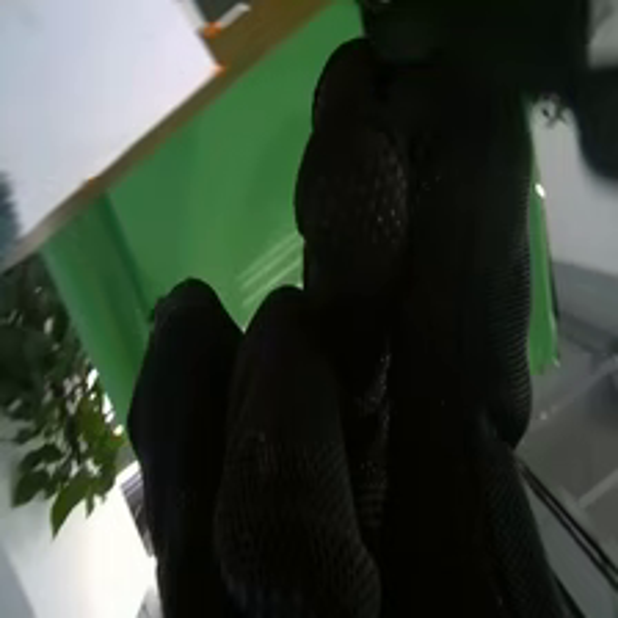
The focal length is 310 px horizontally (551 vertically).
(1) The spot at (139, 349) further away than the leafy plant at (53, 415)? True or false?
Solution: False.
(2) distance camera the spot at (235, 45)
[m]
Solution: I'd say 0.298m.
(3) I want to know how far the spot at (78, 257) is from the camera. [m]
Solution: 1.281m, roughly.
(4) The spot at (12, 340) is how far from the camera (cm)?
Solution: Estimated at 228.3cm.
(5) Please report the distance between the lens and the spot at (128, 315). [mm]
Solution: Roughly 1347mm.
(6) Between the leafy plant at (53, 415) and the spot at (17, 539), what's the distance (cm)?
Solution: ~51.4cm
